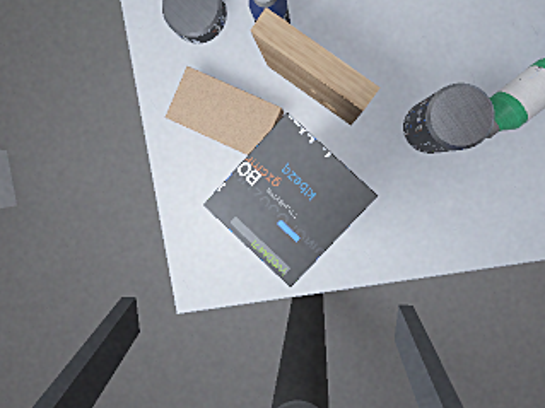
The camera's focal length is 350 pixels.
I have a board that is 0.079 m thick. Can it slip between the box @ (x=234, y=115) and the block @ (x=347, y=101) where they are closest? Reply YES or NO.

NO

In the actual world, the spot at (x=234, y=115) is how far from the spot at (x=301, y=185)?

0.248 m

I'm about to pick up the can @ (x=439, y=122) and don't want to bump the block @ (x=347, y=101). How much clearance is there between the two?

0.059 m

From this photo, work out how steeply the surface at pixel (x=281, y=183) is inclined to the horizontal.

0 deg

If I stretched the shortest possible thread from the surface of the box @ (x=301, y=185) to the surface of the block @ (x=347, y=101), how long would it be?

0.057 m

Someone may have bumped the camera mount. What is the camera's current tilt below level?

81 deg

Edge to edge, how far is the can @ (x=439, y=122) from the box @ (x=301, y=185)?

0.100 m

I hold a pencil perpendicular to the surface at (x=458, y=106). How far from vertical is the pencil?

0 deg

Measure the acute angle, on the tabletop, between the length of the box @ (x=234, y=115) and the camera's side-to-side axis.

24 deg

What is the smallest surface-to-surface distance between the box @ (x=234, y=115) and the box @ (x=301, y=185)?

0.021 m

